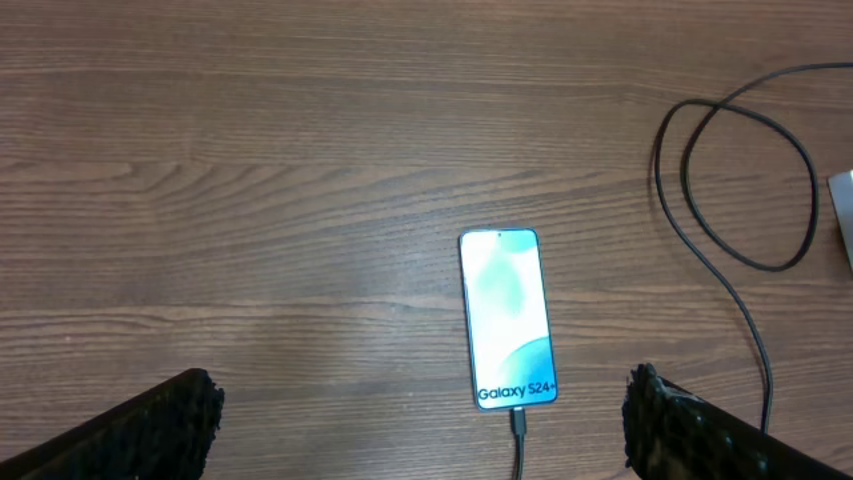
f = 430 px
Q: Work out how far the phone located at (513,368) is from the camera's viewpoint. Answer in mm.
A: 381 mm
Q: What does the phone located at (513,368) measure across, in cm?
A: 7.3 cm
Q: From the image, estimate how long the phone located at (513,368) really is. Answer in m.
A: 0.157 m
